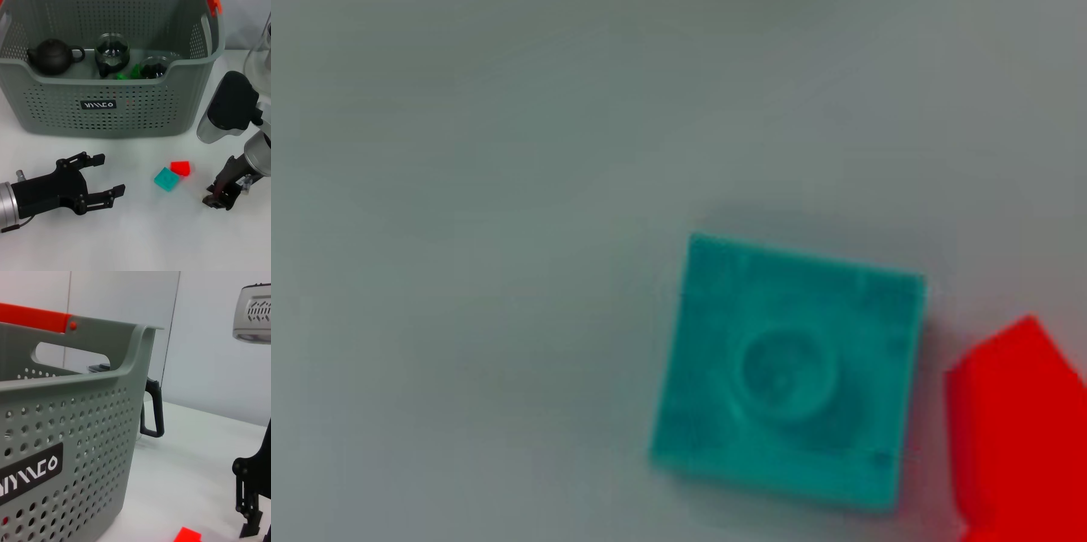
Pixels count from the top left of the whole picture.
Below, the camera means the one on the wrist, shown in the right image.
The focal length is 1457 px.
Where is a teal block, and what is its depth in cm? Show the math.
Position in the image: (791, 369)
Endpoints: (669, 350), (909, 395)
Size in the image = √((909 − 669)² + (395 − 350)²) = 244 px
Actual size ≈ 3.3 cm
Distance = focal length × actual size / size in the image = 1457 × 3.3 / 244 = 19.7 cm
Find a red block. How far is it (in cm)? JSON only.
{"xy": [1057, 460], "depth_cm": 19.0}
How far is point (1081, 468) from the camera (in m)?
0.189
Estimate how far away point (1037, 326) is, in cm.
19.4
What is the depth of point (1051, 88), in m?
0.217
